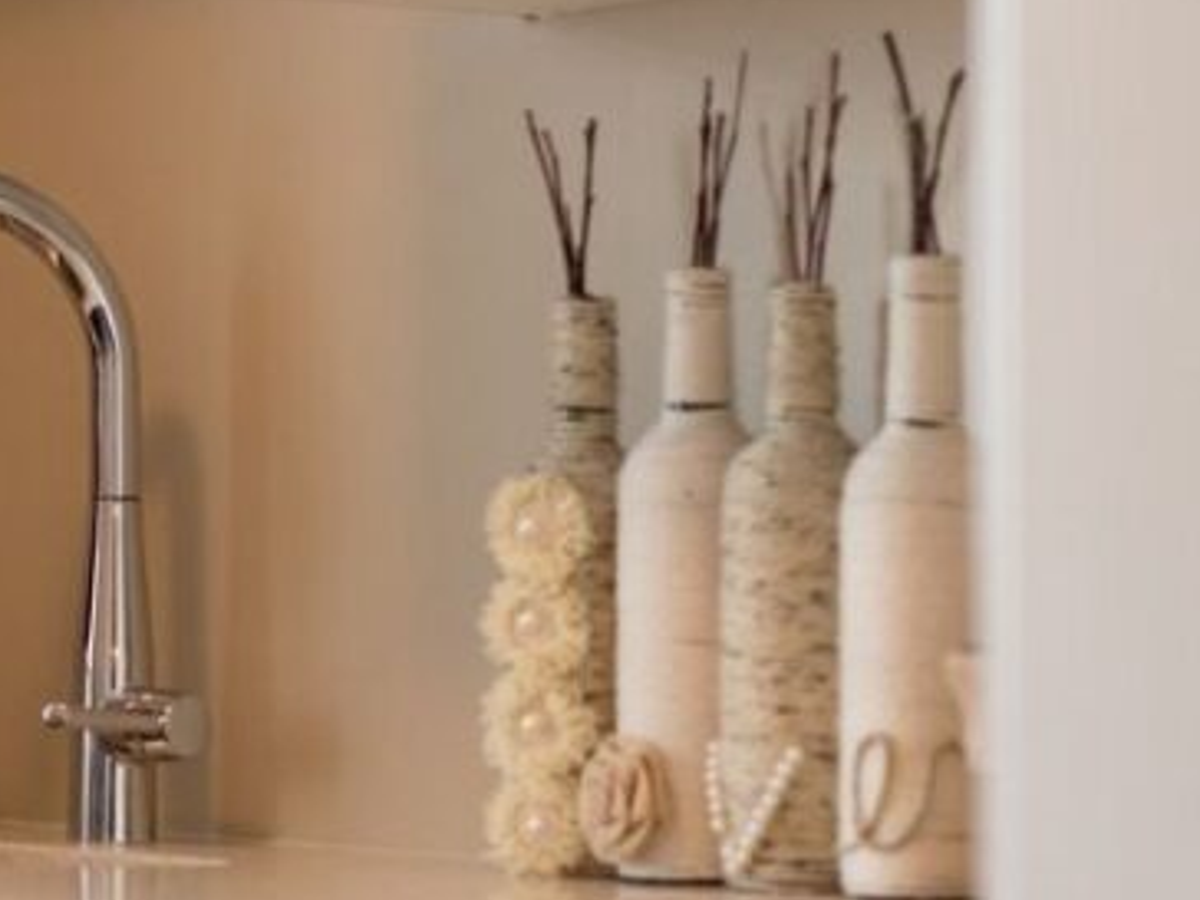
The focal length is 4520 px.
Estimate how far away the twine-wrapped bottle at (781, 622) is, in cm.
222.3
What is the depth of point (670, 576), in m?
2.287
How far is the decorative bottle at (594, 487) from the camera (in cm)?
240.0
